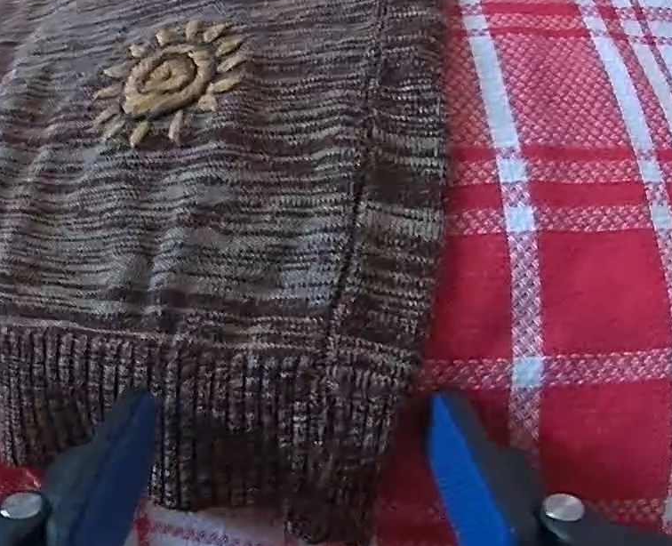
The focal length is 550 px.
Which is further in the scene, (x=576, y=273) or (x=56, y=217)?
(x=56, y=217)

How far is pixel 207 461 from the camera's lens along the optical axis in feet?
0.401

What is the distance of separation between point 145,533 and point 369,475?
0.216 feet

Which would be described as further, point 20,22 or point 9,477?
point 20,22

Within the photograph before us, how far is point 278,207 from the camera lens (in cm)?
14.3

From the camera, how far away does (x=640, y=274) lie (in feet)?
0.413

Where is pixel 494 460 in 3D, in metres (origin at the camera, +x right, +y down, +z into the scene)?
(0.028, 0.033, 0.089)

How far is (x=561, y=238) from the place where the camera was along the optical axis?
0.132 meters

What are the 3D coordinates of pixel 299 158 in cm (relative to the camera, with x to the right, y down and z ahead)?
(-1.0, -3.2, 14.9)

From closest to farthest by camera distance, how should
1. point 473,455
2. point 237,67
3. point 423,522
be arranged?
1. point 473,455
2. point 423,522
3. point 237,67

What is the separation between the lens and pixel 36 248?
14.9cm

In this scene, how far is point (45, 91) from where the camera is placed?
18.1 cm

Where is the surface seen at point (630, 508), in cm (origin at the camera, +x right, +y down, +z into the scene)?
(6.7, 5.2, 10.1)

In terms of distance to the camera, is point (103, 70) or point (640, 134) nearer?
point (640, 134)

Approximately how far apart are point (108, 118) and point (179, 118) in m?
0.029

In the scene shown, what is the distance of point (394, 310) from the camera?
0.128m

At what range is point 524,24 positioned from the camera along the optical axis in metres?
0.164

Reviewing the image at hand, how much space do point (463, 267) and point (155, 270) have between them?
7.9 cm

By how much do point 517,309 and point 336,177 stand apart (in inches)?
2.29

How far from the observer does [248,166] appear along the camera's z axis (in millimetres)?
150

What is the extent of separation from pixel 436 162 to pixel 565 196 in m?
0.037

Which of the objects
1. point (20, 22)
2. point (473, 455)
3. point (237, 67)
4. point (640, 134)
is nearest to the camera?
point (473, 455)

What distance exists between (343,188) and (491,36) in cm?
7.5
